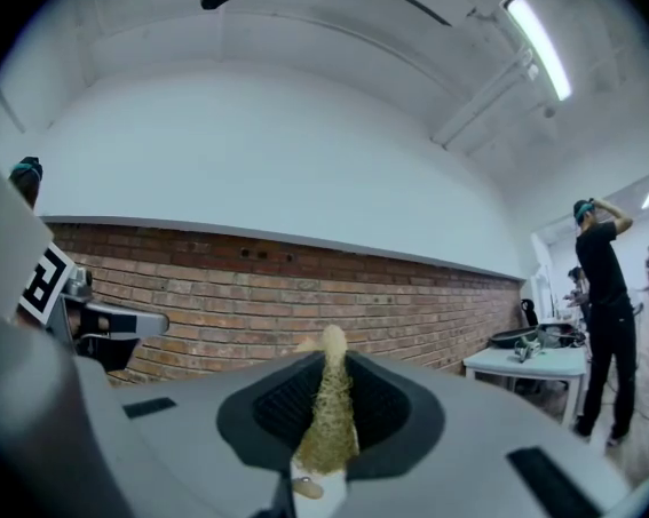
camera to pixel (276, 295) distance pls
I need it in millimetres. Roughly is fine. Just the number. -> 713
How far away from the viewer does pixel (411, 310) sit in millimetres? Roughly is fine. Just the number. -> 902
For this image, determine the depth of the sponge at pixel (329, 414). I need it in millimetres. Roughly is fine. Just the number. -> 80
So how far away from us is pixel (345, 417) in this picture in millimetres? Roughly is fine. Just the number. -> 79
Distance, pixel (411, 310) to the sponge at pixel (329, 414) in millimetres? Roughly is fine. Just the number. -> 983
